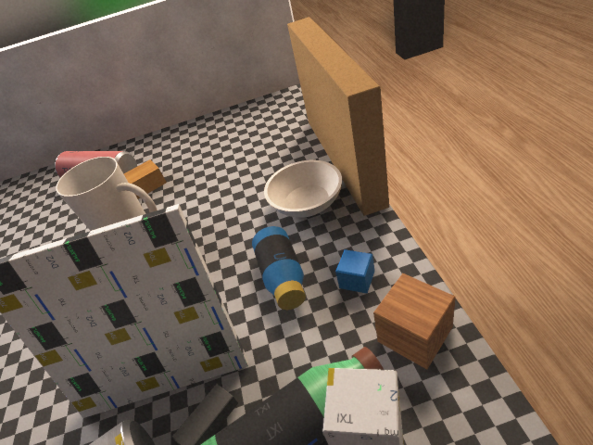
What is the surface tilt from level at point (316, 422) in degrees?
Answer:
About 49°
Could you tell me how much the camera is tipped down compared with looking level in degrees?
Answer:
About 43°
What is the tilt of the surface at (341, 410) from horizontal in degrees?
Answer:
About 0°
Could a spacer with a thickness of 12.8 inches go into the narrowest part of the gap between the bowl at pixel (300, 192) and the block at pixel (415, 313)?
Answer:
No
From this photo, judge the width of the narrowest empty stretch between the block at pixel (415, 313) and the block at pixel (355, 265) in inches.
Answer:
About 1.5 inches
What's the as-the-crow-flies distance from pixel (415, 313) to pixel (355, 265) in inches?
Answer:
About 3.6 inches
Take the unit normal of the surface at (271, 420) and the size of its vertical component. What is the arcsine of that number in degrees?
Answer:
About 87°
